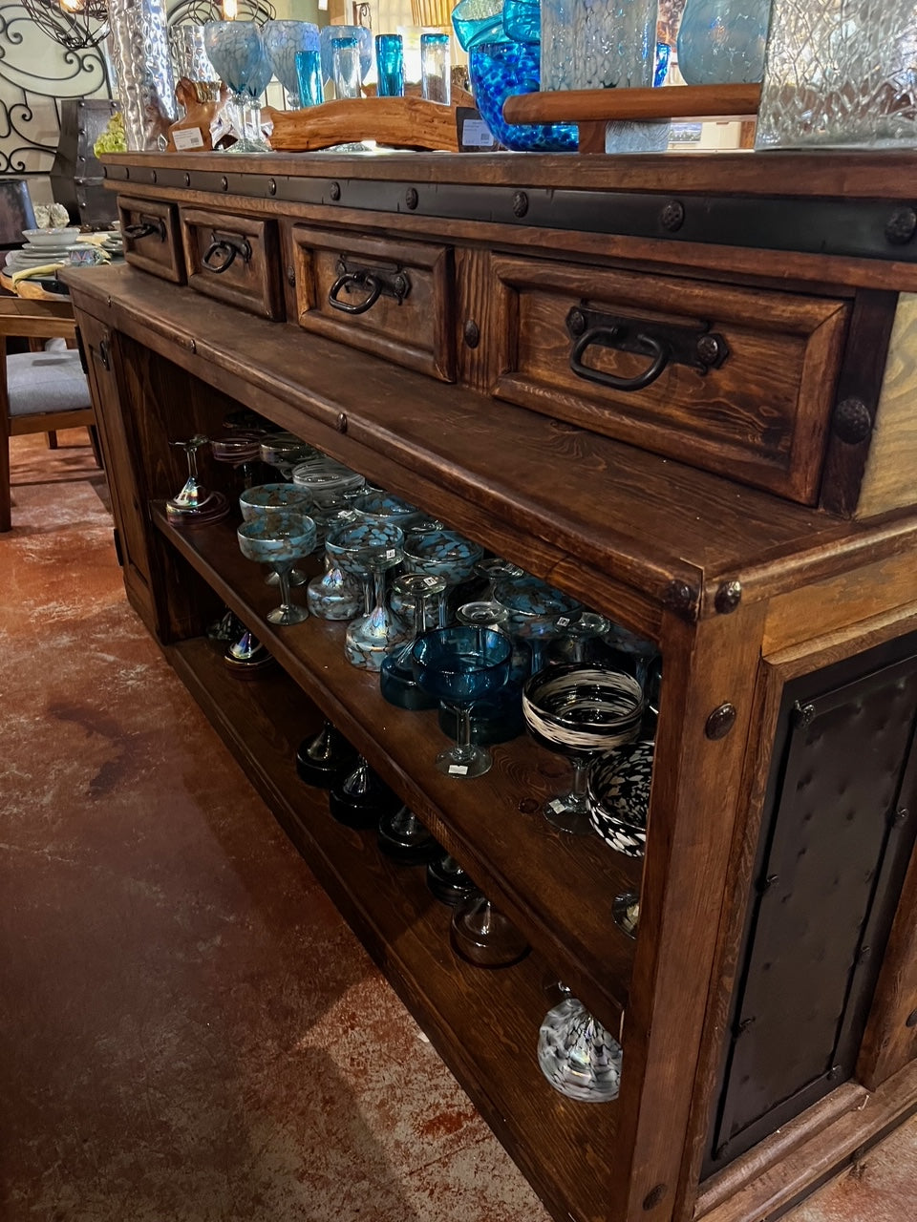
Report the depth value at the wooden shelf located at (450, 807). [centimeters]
The depth is 193.5 cm.
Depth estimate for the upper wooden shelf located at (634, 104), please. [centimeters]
The upper wooden shelf located at (634, 104) sits about 147.0 cm away.
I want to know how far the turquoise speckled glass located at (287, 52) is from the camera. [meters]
Roughly 2.437 m from the viewpoint.
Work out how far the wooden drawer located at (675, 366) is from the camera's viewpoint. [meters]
I'd say 1.495 m.
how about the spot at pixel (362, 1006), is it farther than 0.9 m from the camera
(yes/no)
Yes.
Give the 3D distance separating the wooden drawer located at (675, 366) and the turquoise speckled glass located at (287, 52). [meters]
The distance is about 1.352 m.
